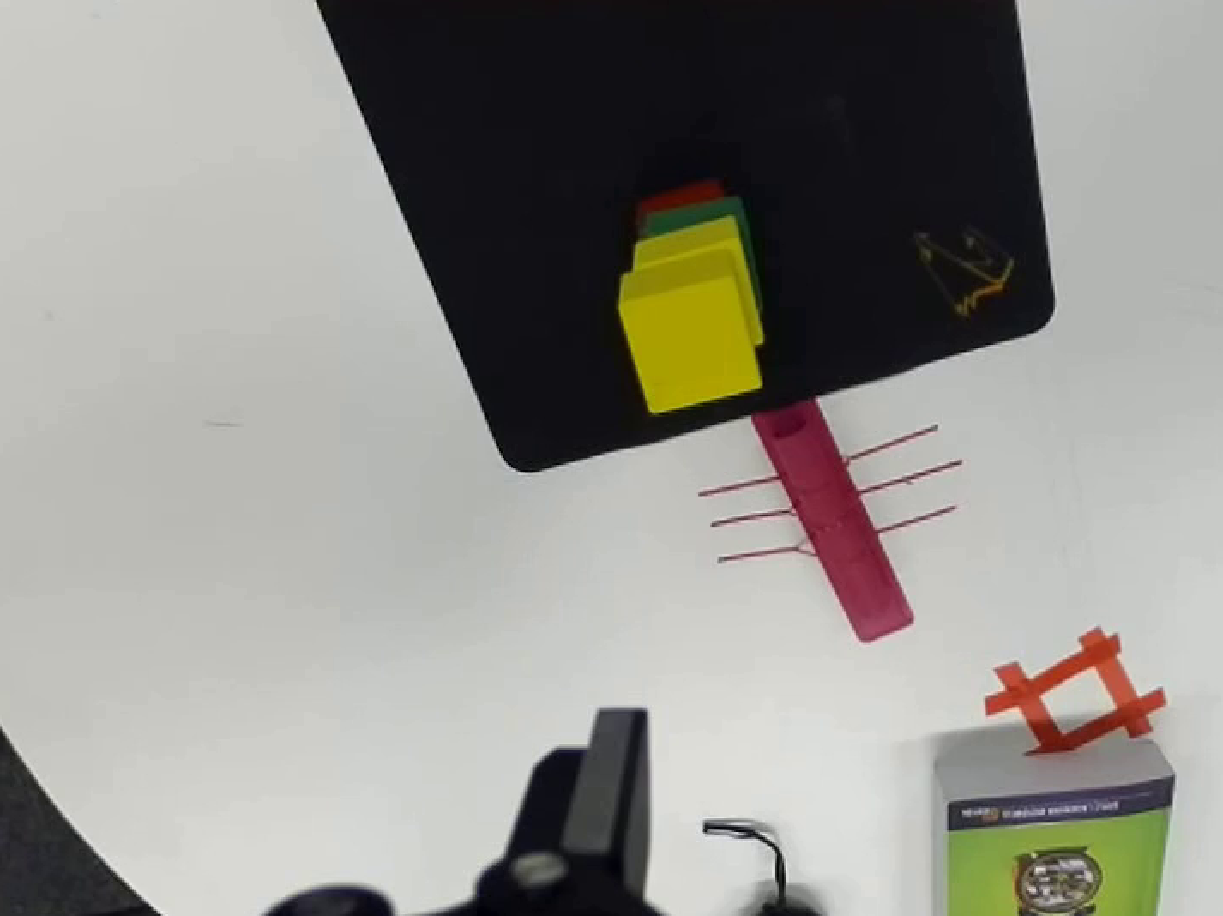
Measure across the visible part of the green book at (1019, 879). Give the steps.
Physical size ≈ 17.2 cm
Edge pixels: (936, 880), (1159, 878)
Apparent size = √((1159 - 936)² + (880 - 878)²) = 223 px
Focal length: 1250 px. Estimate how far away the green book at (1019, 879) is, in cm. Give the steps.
Distance = focal length × physical size / apparent size = 1250 × 17.2 / 223 = 96.4 cm
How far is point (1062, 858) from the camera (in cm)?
91.7
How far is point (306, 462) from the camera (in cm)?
80.0
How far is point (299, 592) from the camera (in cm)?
85.0
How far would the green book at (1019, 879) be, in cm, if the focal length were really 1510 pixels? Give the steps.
Distance = focal length × physical size / apparent size = 1510 × 17.2 / 223 = 116.5 cm
